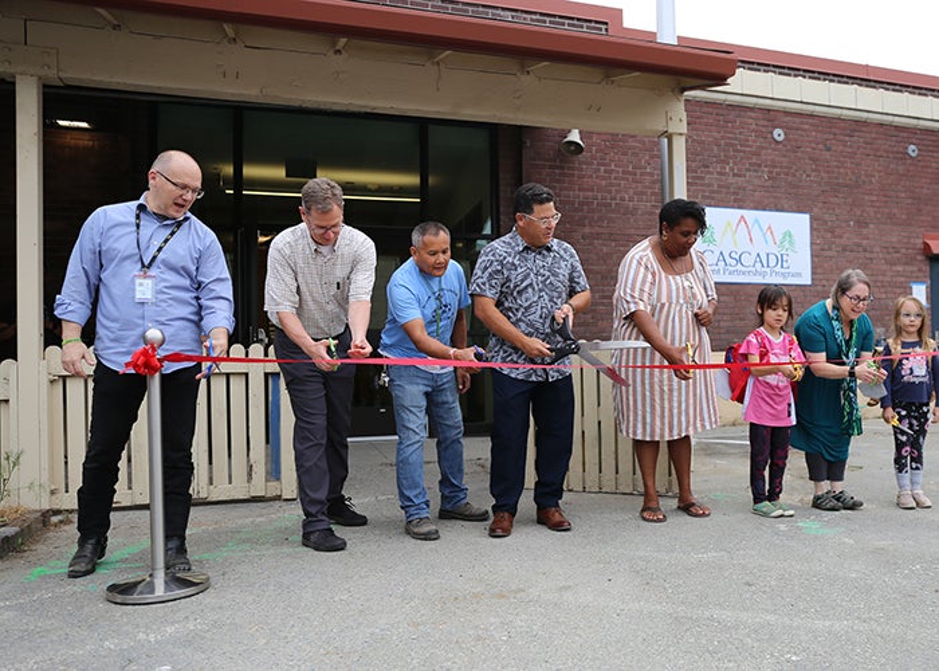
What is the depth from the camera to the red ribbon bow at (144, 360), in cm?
297.7
